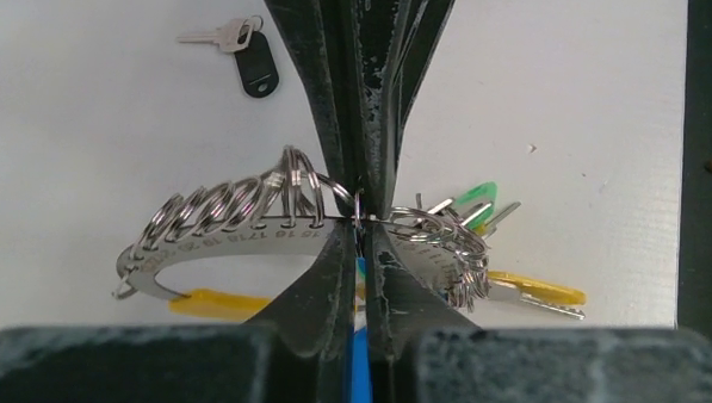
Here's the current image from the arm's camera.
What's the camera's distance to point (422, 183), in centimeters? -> 26.2
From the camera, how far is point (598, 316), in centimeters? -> 22.5
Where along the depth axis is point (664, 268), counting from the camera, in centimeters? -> 22.6
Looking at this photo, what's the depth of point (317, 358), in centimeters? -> 4.3
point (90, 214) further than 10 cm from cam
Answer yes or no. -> yes
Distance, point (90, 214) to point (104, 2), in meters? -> 0.159
